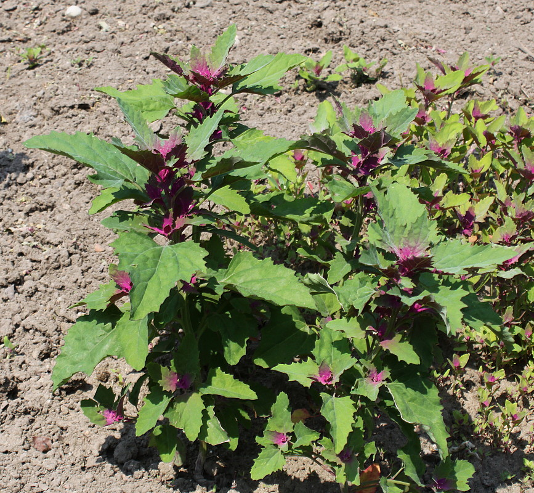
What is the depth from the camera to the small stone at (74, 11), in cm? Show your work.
Opposite edges: (64, 11), (82, 11)
Physical size across the line of sight ≈ 16.7 cm
Size in the image = 82 − 64 = 18 px
Focal length ≈ 530 px
Distance from the camera = focal length × physical size / size in the image = 530 × 16.7 / 18 = 491.7 cm
